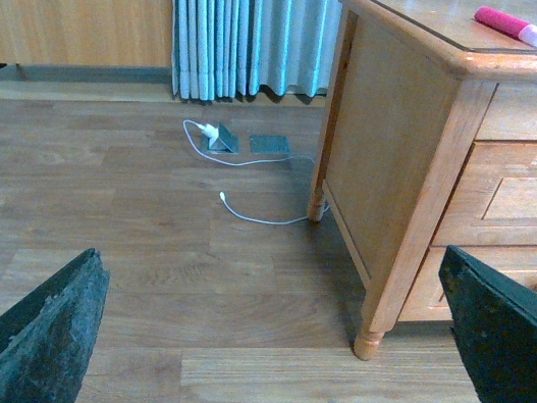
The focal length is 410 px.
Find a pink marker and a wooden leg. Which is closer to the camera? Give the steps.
Pink marker: at (532, 35), depth ≈ 38.8 cm
Wooden leg: at (367, 341), depth ≈ 65.5 cm
Compare the depths: 38.8 < 65.5
Answer: pink marker
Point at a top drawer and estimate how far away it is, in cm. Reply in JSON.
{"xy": [521, 109], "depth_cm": 41.1}
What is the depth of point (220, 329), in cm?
73.6
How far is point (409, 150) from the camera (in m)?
0.50
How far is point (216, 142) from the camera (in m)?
1.35
